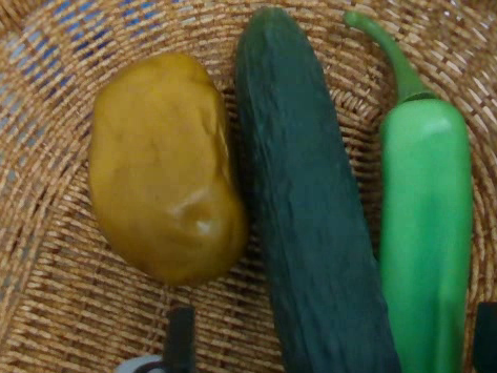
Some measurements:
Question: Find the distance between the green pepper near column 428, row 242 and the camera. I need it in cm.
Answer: 22

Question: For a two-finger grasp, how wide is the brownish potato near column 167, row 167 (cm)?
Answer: 5

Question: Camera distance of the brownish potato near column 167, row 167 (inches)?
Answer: 9

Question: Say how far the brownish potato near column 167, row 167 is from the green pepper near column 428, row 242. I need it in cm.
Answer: 10

